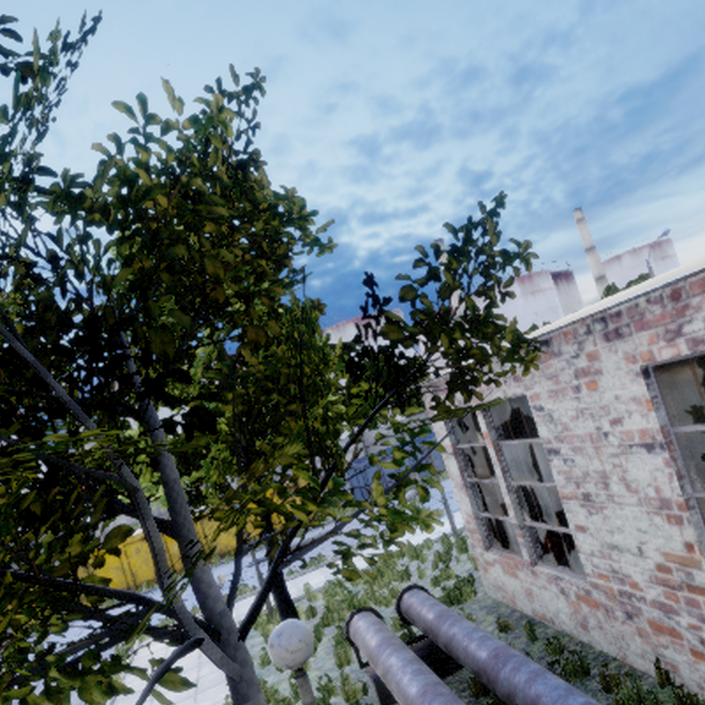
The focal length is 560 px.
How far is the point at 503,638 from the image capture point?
9935mm

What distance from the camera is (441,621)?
8.58m

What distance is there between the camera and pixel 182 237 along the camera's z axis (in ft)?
19.3

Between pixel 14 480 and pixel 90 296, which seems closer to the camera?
pixel 14 480

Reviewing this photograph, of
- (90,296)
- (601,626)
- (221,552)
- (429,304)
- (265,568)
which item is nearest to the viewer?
(90,296)

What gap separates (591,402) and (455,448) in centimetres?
525

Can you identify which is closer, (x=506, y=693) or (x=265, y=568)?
(x=506, y=693)

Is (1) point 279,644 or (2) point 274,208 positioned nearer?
(1) point 279,644

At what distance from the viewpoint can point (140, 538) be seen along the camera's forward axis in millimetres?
28984

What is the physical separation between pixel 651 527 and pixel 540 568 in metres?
3.59

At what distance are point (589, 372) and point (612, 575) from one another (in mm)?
3075

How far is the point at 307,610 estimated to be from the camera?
49.1 ft

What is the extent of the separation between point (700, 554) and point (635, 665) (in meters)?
2.83

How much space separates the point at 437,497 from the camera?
26.2m

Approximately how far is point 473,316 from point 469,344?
0.29 meters

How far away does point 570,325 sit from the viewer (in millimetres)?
7012

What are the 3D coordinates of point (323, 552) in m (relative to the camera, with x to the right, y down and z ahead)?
(-1.06, 8.19, 22.82)

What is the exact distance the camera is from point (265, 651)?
13.8 m

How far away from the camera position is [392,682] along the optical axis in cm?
745

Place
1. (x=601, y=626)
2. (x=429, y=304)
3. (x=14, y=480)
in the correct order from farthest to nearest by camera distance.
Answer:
1. (x=601, y=626)
2. (x=429, y=304)
3. (x=14, y=480)

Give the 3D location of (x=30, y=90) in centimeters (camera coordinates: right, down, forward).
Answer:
(-135, -111, 266)

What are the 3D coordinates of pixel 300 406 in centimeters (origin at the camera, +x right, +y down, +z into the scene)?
(-49, 56, 580)

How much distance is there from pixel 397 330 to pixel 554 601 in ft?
23.1
